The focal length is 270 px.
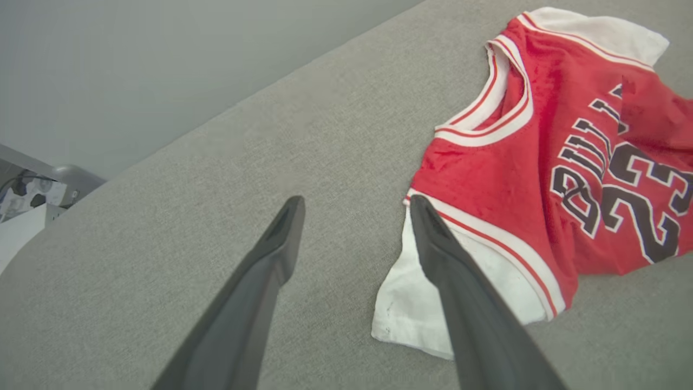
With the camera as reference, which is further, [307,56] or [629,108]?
[307,56]

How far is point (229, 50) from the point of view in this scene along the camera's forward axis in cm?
47.6

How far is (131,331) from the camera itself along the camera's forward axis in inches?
8.99

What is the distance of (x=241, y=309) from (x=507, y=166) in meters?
0.239

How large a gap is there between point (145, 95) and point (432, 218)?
56.0cm

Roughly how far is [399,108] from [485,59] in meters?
0.124

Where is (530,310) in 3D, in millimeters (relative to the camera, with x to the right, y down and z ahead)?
(127, 85, 176)

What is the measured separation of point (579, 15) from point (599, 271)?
33.3 cm

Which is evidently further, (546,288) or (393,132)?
(393,132)

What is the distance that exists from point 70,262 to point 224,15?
409mm

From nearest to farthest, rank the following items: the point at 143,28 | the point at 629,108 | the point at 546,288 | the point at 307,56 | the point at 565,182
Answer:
the point at 546,288 < the point at 565,182 < the point at 629,108 < the point at 143,28 < the point at 307,56

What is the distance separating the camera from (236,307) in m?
0.062

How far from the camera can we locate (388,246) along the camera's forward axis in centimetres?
23.0

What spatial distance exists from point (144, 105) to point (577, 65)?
0.645 meters

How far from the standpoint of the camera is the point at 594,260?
0.196m

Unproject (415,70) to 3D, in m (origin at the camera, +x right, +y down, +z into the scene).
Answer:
(0.083, -0.138, 0.310)

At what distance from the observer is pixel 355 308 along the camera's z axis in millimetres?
215

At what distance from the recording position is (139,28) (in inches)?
14.78

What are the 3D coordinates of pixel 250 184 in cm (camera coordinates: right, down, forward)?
(-9.7, -0.2, 27.0)

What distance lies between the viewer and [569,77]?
252 millimetres

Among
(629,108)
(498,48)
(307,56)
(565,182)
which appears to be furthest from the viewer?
(307,56)

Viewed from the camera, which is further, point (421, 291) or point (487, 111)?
point (487, 111)

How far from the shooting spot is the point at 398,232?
0.768 ft
